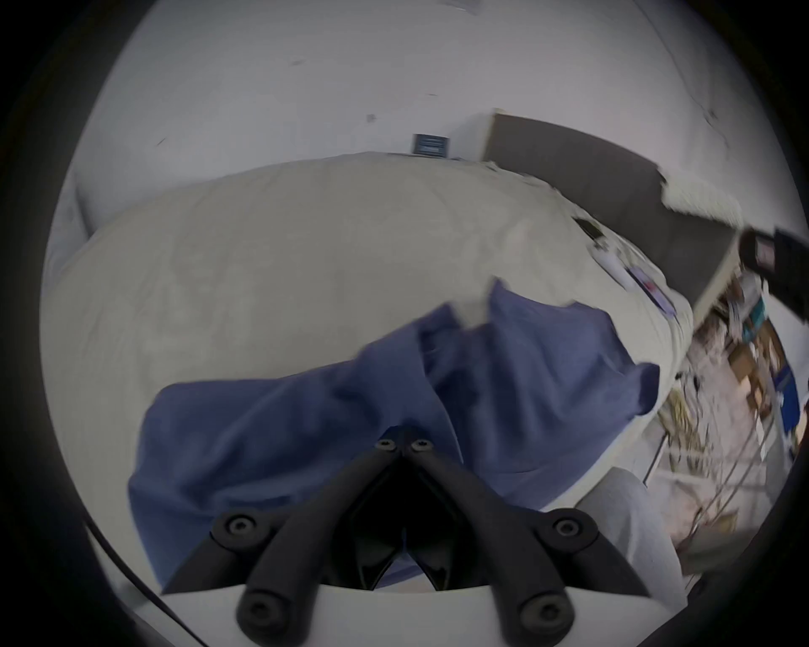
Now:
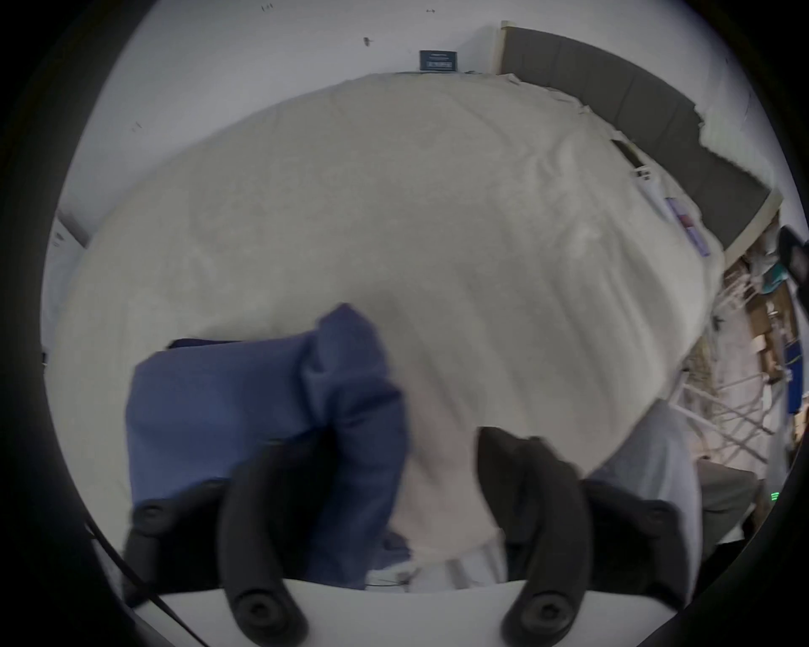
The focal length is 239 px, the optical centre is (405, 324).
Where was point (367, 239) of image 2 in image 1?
[297, 296]
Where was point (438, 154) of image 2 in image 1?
[387, 231]
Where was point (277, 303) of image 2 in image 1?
[214, 335]
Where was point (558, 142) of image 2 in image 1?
[512, 221]
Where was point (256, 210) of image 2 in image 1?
[225, 258]
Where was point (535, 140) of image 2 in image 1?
[488, 220]
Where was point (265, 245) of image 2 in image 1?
[221, 288]
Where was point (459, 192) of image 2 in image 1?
[391, 264]
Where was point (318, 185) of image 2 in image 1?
[278, 247]
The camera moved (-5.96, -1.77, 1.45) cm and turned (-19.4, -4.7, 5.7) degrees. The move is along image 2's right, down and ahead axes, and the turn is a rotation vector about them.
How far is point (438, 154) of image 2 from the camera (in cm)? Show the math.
In image 1: (387, 231)
Lens distortion: too large to triangulate
Estimated depth: about 24.1 cm
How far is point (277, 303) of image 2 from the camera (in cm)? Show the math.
In image 1: (214, 335)
Lens distortion: too large to triangulate
Estimated depth: about 16.2 cm
